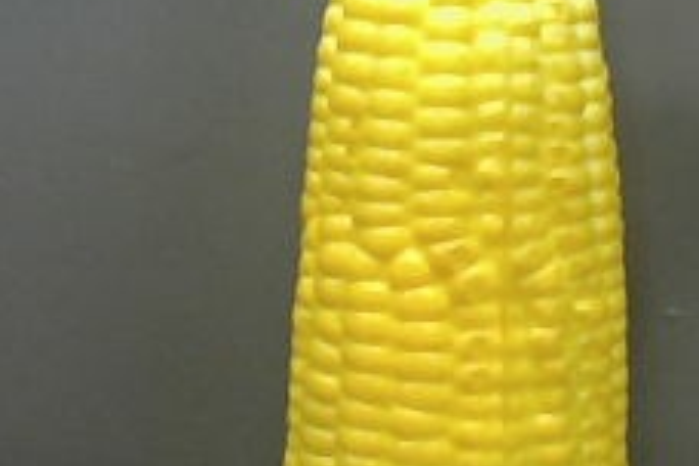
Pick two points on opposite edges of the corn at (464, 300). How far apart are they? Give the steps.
True size ≈ 4.6 cm
Edges: (296, 297), (624, 304)
Size in pixels = √((624 − 296)² + (304 − 297)²) = 328 px
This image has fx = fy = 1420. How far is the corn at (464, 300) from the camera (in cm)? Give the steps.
Distance from the camera = focal length × true size ÷ size in pixels = 1420 × 4.6 ÷ 328 = 19.9 cm
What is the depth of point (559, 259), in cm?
18.8
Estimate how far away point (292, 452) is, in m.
0.200
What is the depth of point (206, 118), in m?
0.223
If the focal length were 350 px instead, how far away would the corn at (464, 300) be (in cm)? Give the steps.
Distance from the camera = focal length × true size ÷ size in pixels = 350 × 4.6 ÷ 328 = 4.9 cm
